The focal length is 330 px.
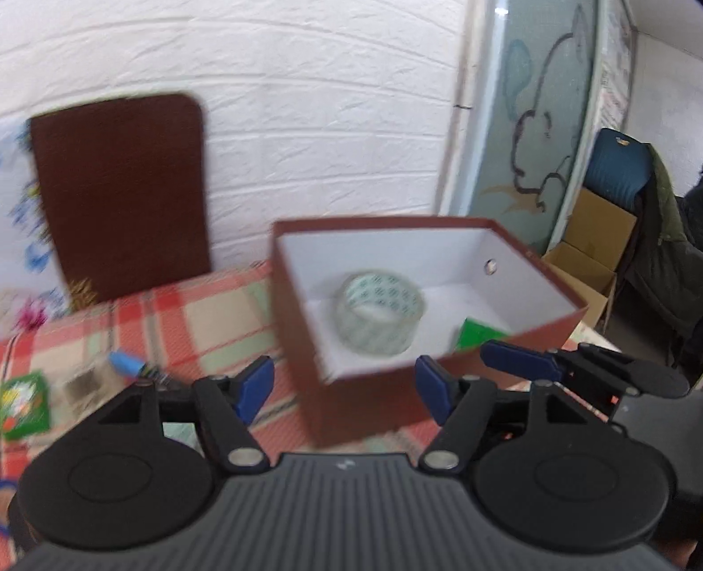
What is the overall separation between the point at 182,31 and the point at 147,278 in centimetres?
30.1

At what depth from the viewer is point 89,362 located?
0.248m

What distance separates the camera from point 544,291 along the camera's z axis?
0.331m

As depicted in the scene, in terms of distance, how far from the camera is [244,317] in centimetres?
33.8

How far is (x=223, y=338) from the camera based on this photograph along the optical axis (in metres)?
0.309

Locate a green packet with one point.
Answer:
(22, 404)

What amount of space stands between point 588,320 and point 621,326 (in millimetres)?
637

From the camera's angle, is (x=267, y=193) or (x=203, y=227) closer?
(x=203, y=227)

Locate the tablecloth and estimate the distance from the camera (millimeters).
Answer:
[196,317], 324 millimeters

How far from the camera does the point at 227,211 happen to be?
1.355ft

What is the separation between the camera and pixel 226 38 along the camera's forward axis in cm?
28.8

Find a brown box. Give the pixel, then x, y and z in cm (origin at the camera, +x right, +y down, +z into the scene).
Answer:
(364,397), at (0.8, 6.6, 19.0)

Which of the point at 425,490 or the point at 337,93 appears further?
the point at 337,93

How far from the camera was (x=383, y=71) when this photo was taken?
0.440m

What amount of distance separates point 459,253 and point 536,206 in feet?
2.734

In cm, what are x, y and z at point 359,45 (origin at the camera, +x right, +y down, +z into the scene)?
(1.5, -35.1, 39.3)

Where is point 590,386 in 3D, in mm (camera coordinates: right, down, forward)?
(129, 54, 138)

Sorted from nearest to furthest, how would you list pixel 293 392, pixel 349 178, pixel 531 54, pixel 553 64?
pixel 293 392 < pixel 349 178 < pixel 531 54 < pixel 553 64

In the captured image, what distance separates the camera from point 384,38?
1.334 ft

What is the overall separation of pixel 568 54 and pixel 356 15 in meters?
0.870
